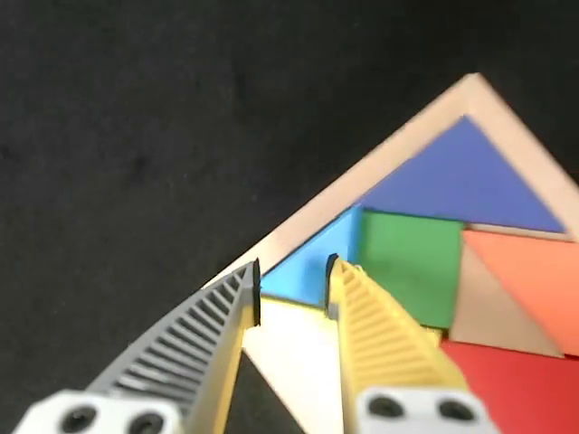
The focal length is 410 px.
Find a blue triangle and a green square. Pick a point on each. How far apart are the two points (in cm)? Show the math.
Blue triangle: at (459, 180), depth ≈ 13.4 cm
Green square: at (409, 253), depth ≈ 13.6 cm
Offset in the image plane ≈ 2.9 cm
Depth offset = 13.6 − 13.4 = 0.2 cm
Straight-line distance = √(offset in the image plane² + depth offset²) = √(2.9² + 0.2²) = 2.9 cm
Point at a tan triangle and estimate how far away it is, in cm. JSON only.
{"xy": [489, 318], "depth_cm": 13.2}
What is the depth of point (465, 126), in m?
0.13
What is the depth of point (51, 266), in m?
0.17
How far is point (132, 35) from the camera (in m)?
0.16
